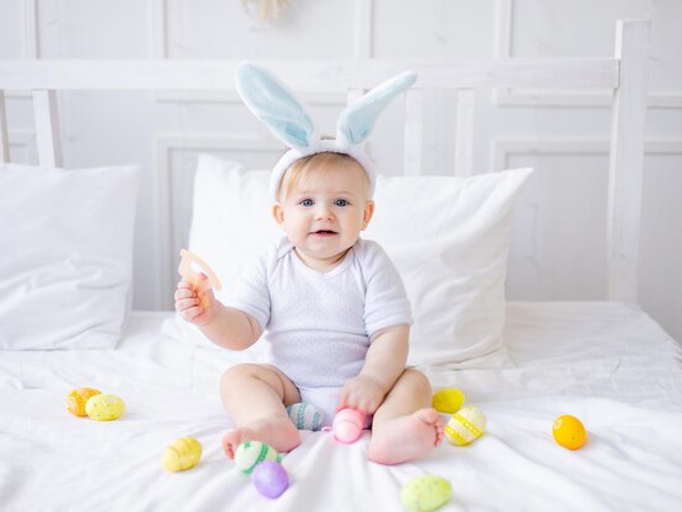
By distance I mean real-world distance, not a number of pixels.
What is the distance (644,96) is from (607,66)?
10 centimetres

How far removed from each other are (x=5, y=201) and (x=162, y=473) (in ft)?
2.72

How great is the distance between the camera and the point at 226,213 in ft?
4.96

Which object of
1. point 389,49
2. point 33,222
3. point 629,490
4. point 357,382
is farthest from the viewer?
point 389,49

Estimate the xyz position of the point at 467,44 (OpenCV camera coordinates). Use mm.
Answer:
(333, -554, 2003)

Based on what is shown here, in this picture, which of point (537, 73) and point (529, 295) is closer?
point (537, 73)

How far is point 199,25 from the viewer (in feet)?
6.58

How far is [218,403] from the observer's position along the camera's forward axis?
45.0 inches

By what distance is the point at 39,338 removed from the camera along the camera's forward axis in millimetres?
1406

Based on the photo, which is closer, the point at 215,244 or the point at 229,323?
the point at 229,323

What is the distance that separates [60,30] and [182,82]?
60cm

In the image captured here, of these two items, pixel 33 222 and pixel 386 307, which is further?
pixel 33 222

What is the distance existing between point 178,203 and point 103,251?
2.05 ft

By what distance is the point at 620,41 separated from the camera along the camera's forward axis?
63.5 inches

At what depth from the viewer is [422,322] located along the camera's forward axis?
135cm

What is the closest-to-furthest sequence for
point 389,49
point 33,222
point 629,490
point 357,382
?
point 629,490
point 357,382
point 33,222
point 389,49

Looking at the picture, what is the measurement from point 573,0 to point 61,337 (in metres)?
1.51

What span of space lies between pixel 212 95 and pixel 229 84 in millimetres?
434

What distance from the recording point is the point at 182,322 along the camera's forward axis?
4.91ft

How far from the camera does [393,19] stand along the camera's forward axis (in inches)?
78.6

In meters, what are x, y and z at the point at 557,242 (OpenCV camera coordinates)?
(0.60, -0.04, 2.13)

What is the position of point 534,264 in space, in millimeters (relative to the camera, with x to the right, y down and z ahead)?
(543, 24, 2147)

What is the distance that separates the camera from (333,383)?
1.10 metres
